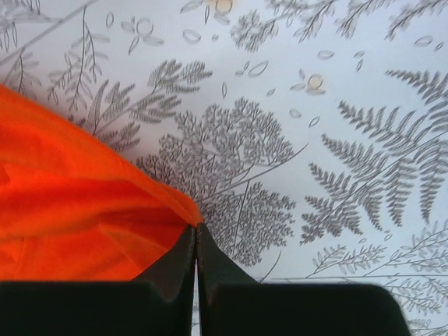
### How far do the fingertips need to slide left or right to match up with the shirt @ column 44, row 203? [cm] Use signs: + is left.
8.9

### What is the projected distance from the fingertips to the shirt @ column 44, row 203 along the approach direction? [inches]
1.0

